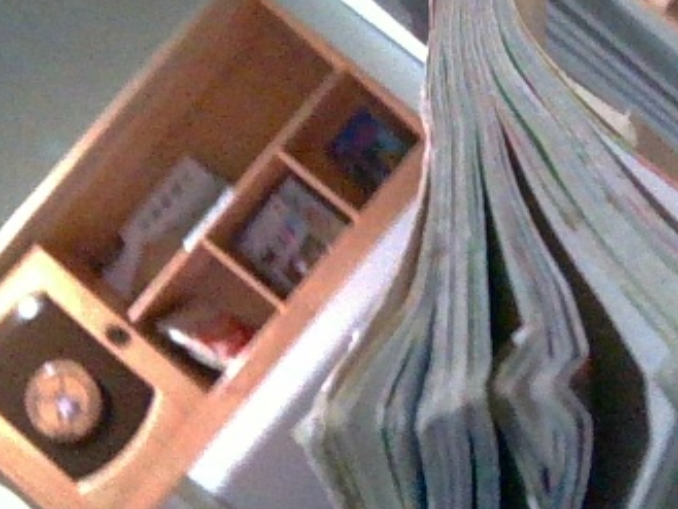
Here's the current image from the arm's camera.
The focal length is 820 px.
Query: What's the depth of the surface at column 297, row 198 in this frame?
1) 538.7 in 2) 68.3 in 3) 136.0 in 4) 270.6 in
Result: 2) 68.3 in
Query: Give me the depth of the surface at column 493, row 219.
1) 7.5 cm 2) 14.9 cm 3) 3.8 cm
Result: 1) 7.5 cm
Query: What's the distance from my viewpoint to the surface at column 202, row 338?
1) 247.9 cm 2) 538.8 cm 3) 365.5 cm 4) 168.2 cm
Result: 4) 168.2 cm
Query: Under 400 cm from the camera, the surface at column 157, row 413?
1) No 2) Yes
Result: 2) Yes
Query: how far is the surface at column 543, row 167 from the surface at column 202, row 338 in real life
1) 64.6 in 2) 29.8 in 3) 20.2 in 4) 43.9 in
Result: 1) 64.6 in
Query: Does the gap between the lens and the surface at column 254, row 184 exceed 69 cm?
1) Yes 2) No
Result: 1) Yes
